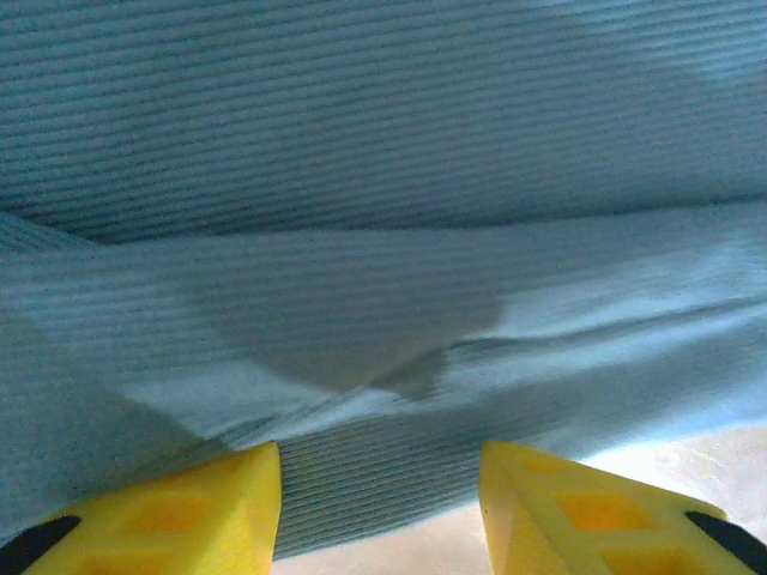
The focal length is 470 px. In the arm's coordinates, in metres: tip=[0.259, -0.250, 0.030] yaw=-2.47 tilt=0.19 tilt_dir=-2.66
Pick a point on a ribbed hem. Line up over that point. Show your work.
Ribbed hem: at (384, 467)
Spot straight below the gripper: (380, 467)
Offset right in the image ≈ 0.001 m
Offset up in the image ≈ 0.001 m
Image right, in the arm's axes = (cos(yaw), sin(yaw)) = (cos(-2.47), sin(-2.47)) = (-0.783, -0.622)
Image up, in the arm's axes = (-sin(yaw), cos(yaw)) = (0.622, -0.783)
Move = offset right × image right + offset up × image up = 0.001 × (-0.783, -0.622) + 0.001 × (0.622, -0.783) = (0.000, -0.001) m
New position = tip + move = (0.259, -0.250) + (0.000, -0.001) = (0.259, -0.251) m
Distance to move = √(0.000² + (-0.001)²) = 0.001 m
Lined up before the move (within 0.02 m)? 0.001 < 0.02, so yes
